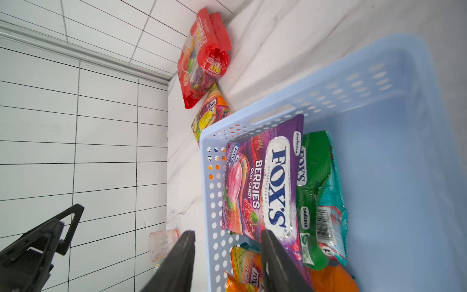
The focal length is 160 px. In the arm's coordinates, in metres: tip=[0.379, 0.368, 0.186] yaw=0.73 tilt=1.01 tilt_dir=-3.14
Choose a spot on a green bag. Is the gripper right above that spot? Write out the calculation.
Green bag: at (313, 202)
Where the gripper would land: (319, 207)
Error right in the picture ≈ -0.005 m
Error up in the picture ≈ 0.005 m
Picture right, in the arm's axes = (cos(yaw), sin(yaw)) = (cos(0.73), sin(0.73)) = (0.745, 0.667)
Picture up, in the arm's axes = (-sin(yaw), cos(yaw)) = (-0.667, 0.745)
Move = error right × picture right + error up × picture up = -0.005 × (0.745, 0.667) + 0.005 × (-0.667, 0.745) = (-0.007, 0.000) m
Target = tip + move = (0.379, 0.368) + (-0.007, 0.000) = (0.372, 0.368) m
Distance to move = √((-0.007)² + 0.000²) = 0.007 m
Lined up (within 0.02 m)? 0.007 < 0.02, so yes
